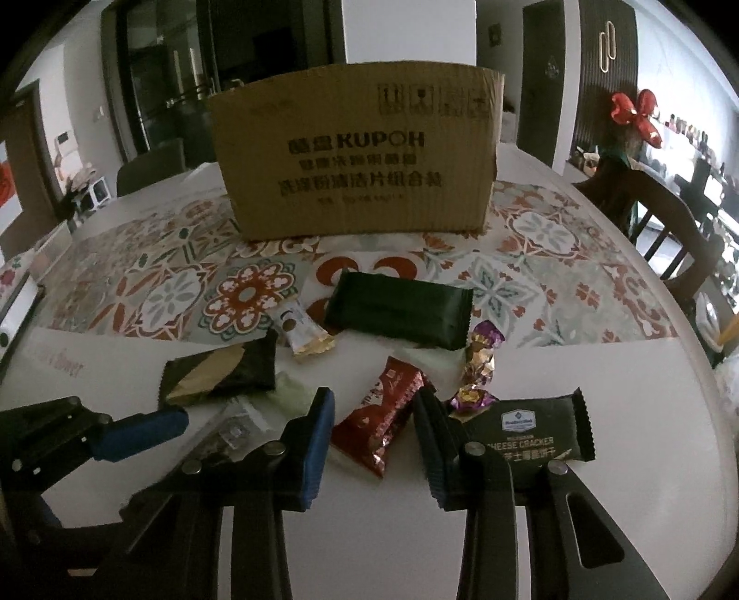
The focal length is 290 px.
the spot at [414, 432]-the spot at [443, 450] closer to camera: The spot at [443, 450]
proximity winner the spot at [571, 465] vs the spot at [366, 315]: The spot at [571, 465]
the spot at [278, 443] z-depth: 0.079 m
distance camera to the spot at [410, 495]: 0.108 m
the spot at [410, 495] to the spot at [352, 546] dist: 0.035 m
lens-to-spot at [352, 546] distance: 0.093 m
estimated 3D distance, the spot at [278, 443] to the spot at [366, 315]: 0.104 m
